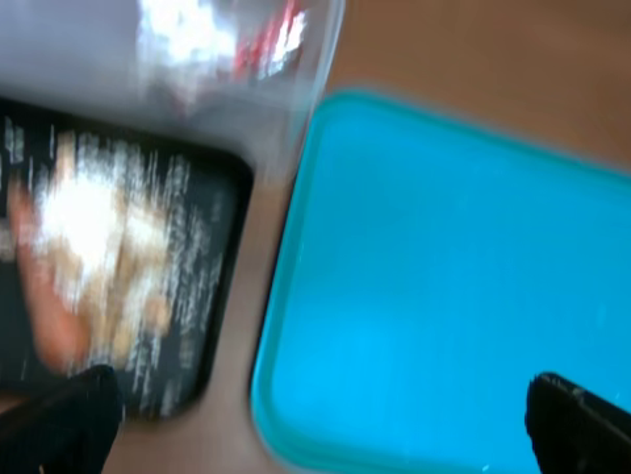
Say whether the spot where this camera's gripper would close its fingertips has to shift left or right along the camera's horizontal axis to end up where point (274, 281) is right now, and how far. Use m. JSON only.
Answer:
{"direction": "left", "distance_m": 0.030}

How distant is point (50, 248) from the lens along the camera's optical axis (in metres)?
0.260

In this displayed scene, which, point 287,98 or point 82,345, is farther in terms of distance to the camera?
point 287,98

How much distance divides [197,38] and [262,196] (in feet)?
0.422

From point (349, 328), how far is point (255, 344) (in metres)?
0.068

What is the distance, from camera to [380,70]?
421 mm

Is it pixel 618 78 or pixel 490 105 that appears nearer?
pixel 490 105

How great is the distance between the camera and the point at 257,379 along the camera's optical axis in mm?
270

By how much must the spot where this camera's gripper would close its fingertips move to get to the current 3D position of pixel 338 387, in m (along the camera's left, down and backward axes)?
(-0.015, 0.070, -0.198)

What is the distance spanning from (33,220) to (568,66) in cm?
56.0

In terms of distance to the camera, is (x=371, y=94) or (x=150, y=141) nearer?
(x=150, y=141)

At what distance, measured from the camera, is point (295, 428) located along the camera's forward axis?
0.910 ft

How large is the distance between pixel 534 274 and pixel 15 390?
1.273ft

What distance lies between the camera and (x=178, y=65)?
1.057 feet

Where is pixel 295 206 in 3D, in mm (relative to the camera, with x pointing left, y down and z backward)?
(15, -23, -324)

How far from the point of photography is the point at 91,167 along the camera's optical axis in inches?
12.31

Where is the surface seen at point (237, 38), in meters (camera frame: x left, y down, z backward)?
(0.063, -0.160, -0.347)

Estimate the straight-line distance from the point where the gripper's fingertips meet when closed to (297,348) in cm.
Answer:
20.8

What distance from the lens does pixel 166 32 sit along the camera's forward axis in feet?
1.038

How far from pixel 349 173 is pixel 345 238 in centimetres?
6.2

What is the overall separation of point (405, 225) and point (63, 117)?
273 mm

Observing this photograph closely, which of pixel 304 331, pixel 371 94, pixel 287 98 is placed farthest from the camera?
pixel 371 94

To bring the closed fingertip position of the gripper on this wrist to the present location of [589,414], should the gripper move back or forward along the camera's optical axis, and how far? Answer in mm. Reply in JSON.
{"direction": "back", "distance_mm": 22}

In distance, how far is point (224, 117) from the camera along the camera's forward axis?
33.6 centimetres

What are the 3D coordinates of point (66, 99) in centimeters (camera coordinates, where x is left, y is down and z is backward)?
(18.2, -10.0, -31.5)

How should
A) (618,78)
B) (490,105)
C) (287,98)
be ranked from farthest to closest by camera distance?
(618,78)
(490,105)
(287,98)

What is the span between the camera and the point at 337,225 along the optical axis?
1.120 ft
